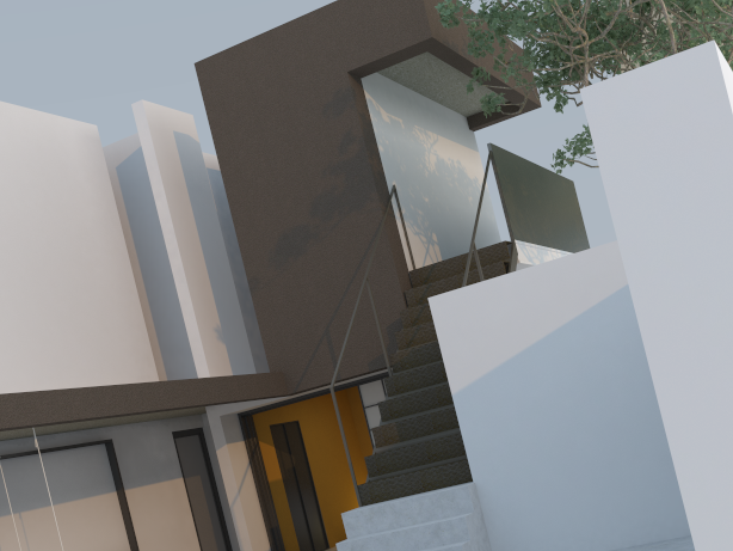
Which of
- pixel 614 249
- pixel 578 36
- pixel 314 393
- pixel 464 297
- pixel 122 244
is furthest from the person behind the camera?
pixel 122 244

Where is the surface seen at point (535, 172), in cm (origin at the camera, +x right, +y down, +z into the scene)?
(195, -118, 1229)

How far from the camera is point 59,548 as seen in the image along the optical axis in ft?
34.7

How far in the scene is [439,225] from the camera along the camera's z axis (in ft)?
40.7

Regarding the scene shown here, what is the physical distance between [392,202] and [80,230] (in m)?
3.67

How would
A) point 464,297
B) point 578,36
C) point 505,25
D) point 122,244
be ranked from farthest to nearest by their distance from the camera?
1. point 122,244
2. point 505,25
3. point 578,36
4. point 464,297

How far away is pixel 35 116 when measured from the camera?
12379 millimetres

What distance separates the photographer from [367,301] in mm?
11067

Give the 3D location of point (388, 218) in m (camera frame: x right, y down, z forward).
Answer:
(0.24, -0.59, 11.14)

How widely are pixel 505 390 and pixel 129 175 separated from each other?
737cm

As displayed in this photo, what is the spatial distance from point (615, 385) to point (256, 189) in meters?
5.30

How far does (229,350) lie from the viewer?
12803 mm

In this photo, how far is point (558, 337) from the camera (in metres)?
7.93

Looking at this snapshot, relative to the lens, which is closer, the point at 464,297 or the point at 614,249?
the point at 614,249

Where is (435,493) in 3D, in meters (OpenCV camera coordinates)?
(0.53, 1.70, 8.17)

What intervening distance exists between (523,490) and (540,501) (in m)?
0.16

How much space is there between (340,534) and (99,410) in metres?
5.73

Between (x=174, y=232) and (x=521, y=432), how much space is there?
590 cm

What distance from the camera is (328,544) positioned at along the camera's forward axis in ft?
44.0

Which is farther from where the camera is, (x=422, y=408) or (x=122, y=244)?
(x=122, y=244)

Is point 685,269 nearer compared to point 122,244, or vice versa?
point 685,269

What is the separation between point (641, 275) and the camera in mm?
3686

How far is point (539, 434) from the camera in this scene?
7964 millimetres
